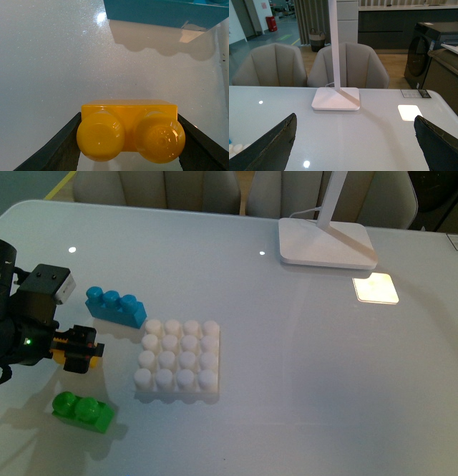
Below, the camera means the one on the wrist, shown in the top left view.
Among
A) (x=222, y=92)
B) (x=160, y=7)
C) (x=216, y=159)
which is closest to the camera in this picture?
(x=216, y=159)

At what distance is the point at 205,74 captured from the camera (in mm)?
136

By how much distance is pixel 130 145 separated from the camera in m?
0.083

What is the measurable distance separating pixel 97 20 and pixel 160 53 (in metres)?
0.070

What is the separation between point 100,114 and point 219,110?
0.407ft

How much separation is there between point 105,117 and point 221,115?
0.403 ft

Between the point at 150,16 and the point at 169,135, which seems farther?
the point at 150,16

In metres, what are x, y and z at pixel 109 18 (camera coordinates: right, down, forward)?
(-0.005, -0.066, 0.136)

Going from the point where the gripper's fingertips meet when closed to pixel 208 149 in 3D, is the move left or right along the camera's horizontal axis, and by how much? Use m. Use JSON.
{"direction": "right", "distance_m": 0.035}

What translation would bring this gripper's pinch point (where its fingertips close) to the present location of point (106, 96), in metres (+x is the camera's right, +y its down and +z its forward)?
(-0.016, -0.013, 0.036)

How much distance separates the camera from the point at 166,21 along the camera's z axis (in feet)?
0.407

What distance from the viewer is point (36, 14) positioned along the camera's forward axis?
0.146 m

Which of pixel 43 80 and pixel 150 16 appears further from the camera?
pixel 43 80

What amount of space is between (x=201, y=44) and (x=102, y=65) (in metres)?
0.098

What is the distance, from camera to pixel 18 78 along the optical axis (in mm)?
145

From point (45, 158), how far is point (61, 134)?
1.7 centimetres

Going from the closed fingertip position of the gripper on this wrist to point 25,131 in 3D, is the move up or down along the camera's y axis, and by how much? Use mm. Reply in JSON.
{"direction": "down", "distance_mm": 23}

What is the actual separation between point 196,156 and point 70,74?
0.121 metres

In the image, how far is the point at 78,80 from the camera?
0.463 feet

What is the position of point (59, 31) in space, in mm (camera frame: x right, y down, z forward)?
(-56, -58, 145)

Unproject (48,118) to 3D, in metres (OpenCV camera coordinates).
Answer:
(-0.065, 0.031, 0.142)

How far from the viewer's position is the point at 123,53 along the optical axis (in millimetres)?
140

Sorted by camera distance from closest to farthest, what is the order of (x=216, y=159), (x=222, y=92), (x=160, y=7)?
(x=216, y=159), (x=160, y=7), (x=222, y=92)

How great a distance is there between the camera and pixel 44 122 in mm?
142

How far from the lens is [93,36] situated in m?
0.142

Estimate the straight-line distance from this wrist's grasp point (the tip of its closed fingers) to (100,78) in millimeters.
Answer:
54

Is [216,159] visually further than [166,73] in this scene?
No
